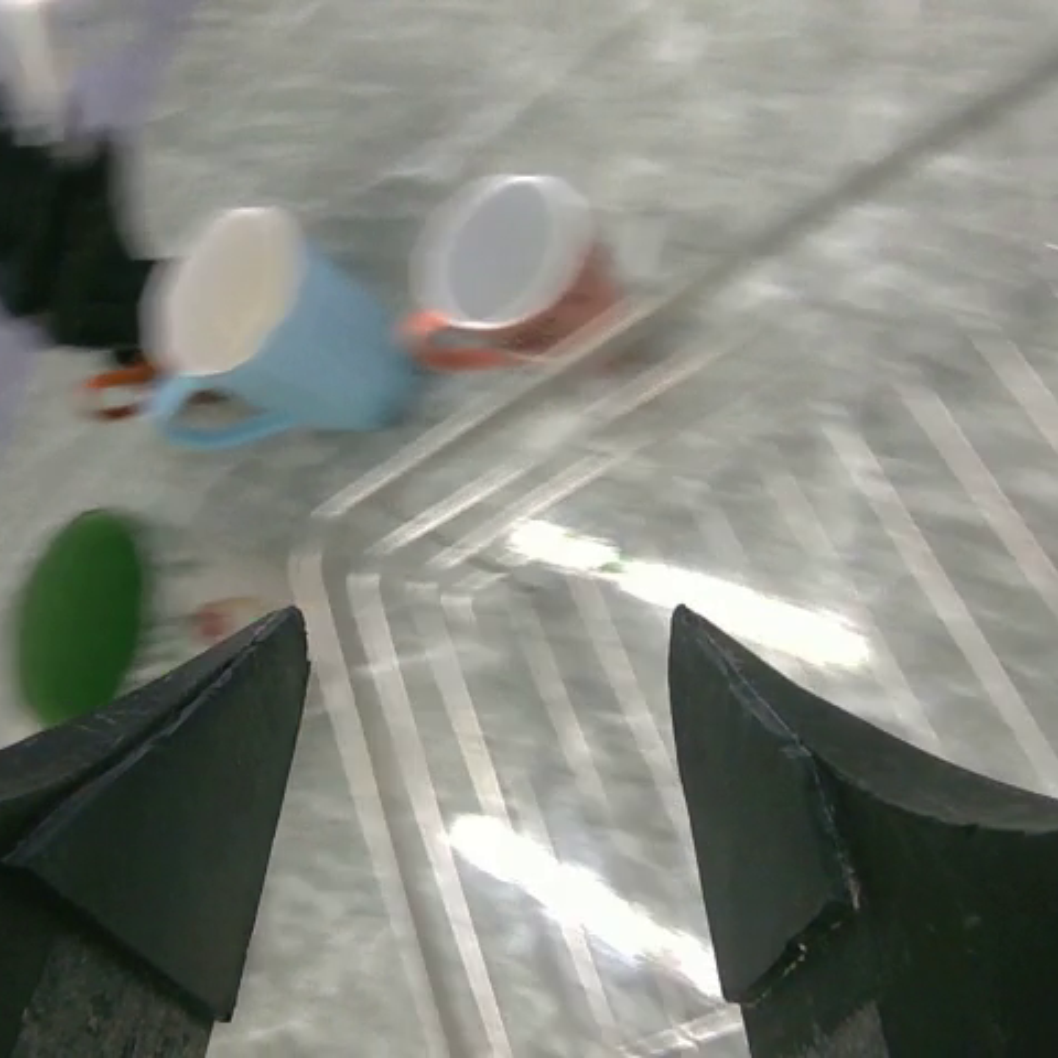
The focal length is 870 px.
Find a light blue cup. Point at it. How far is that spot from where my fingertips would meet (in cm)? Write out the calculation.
Where the fingertips would meet: at (481, 632), depth ≈ 14.9 cm
Light blue cup: at (254, 320), depth ≈ 38.5 cm
Forward = object depth - fingertip depth = 38.5 - 14.9 = 23.6 cm
Right of the fingertips ≈ -10.9 cm
Down from the fingertips ≈ -10.9 cm
Straight-line distance = √(forward² + right² + down²) = √(23.6² + (-10.9)² + (-10.9)²) = 28.2 cm
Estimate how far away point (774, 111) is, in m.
0.407
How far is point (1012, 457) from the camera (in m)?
0.323
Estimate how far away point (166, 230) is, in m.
0.615
